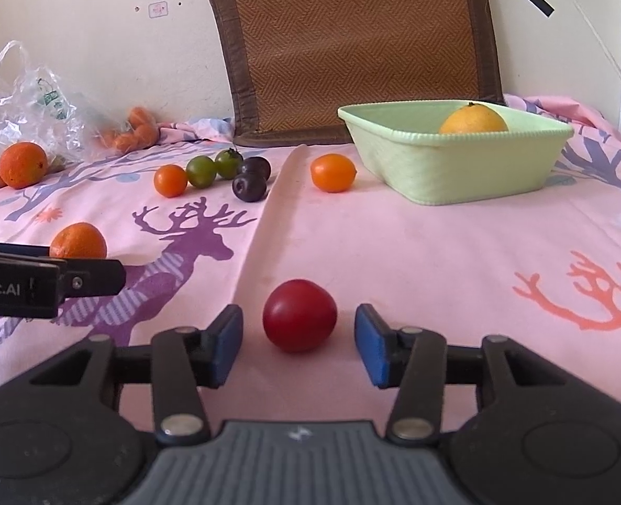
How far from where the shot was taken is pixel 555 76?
472 mm

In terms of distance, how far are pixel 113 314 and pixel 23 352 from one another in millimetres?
57

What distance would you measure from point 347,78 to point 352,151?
0.160m

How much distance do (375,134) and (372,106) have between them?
0.122 meters

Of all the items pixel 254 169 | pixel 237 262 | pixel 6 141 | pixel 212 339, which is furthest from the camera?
pixel 6 141

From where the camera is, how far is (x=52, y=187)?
38.9 centimetres

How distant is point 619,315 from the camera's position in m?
0.150

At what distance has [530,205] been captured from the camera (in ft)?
0.849

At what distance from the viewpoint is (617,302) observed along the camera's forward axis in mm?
158

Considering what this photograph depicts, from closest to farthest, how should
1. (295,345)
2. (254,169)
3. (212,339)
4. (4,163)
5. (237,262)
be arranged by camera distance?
(212,339) < (295,345) < (237,262) < (254,169) < (4,163)

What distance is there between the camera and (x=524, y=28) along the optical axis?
1.460 feet

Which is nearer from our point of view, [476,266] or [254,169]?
[476,266]

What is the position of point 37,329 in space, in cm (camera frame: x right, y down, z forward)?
(-15.1, 4.6, 17.6)

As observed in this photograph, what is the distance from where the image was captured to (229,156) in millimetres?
344

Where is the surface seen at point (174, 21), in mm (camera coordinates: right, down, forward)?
(-210, -354, 501)

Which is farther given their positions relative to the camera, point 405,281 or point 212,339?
point 405,281

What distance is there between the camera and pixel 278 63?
511mm

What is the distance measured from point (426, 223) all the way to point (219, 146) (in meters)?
0.346

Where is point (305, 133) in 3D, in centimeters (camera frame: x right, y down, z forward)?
(-0.7, -15.3, 48.8)

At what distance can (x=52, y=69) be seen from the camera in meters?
0.549

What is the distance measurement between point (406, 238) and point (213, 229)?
129mm

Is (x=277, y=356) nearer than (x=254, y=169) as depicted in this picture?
Yes

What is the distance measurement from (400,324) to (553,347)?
72 millimetres
